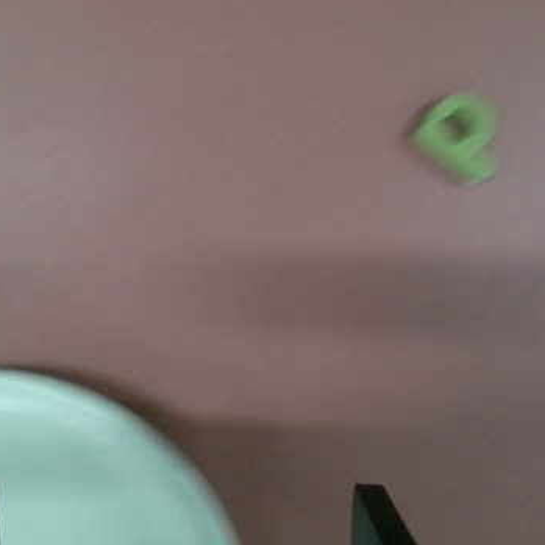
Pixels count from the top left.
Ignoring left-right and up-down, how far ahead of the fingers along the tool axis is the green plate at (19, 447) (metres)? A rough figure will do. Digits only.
0.08

